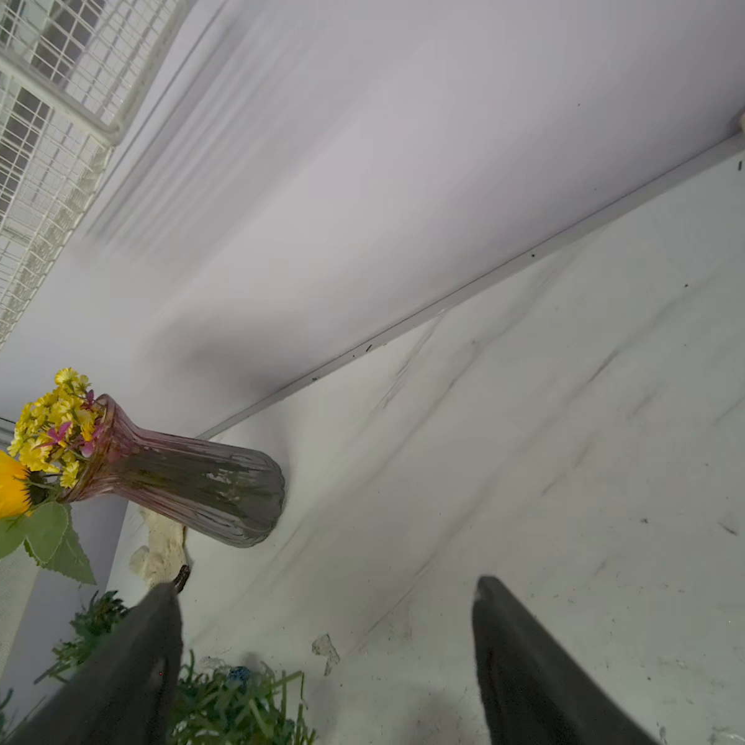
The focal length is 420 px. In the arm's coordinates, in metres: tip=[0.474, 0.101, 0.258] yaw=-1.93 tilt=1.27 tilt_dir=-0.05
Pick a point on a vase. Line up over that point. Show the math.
Vase: at (214, 485)
Spot straight below the gripper: (631, 679)
Gap right in the image: about -0.297 m
Gap up in the image: about 0.161 m
Image right, in the arm's axes = (cos(yaw), sin(yaw)) = (cos(-1.93), sin(-1.93)) = (-0.352, -0.936)
Image up, in the arm's axes = (-sin(yaw), cos(yaw)) = (0.936, -0.352)
Move = gap right * image right + gap up * image up = -0.297 * (-0.352, -0.936) + 0.161 * (0.936, -0.352) = (0.255, 0.221) m
New position = tip + move = (0.474, 0.101) + (0.255, 0.221) = (0.729, 0.322) m
Length of the move = sqrt(0.255^2 + 0.221^2) = 0.337 m
Lined up already (within 0.02 m)? 0.337 >= 0.02, so no
